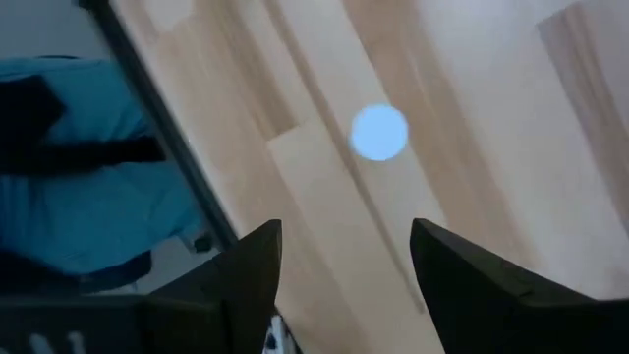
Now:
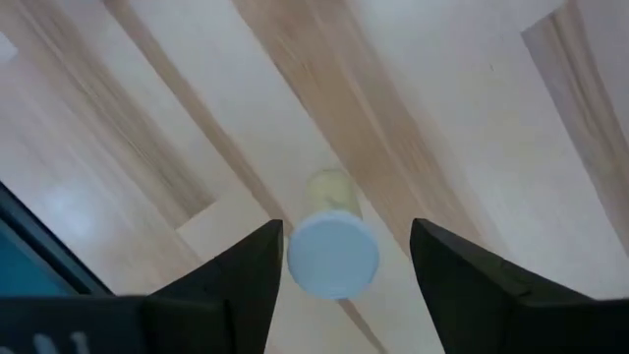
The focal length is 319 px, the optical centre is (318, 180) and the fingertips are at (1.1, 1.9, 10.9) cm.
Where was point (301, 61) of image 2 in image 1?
[376, 38]
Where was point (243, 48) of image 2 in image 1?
[338, 22]
